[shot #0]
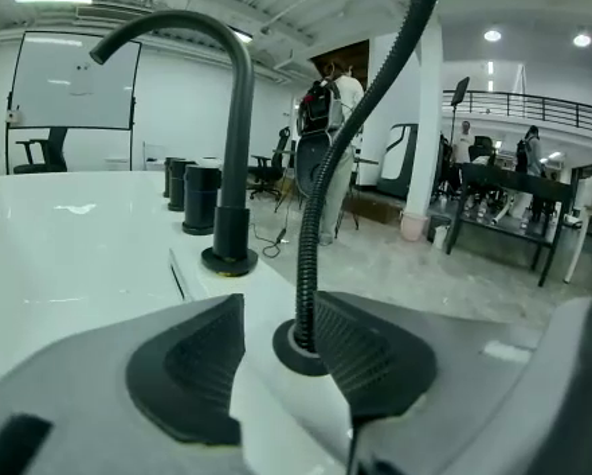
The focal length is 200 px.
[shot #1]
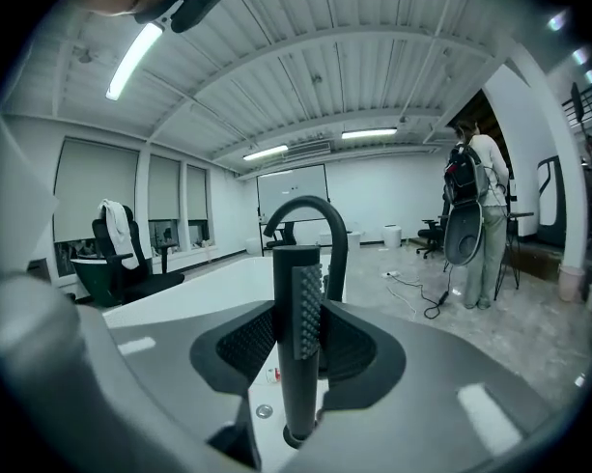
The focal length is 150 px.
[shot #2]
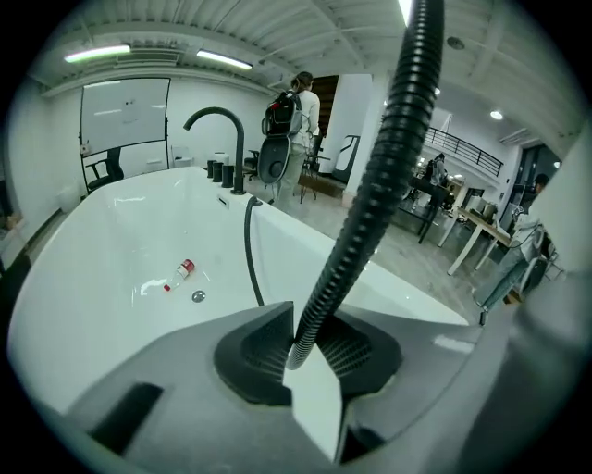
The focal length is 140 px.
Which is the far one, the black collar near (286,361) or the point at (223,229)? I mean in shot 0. the point at (223,229)
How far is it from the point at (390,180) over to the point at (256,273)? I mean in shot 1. 4.18 metres
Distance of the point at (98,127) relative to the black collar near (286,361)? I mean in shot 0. 2.32 metres
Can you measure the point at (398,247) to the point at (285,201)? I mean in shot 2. 1.52 metres
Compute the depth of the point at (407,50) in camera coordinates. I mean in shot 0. 0.08 metres
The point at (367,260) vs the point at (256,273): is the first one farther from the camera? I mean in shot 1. yes
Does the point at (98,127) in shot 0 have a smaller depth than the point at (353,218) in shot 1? yes
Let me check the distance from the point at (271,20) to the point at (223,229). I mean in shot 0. 3.45 metres
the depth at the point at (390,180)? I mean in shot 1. 3.46 metres
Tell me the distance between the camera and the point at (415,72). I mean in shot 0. 2.11 metres
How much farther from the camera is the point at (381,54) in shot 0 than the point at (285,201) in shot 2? 0.63 metres
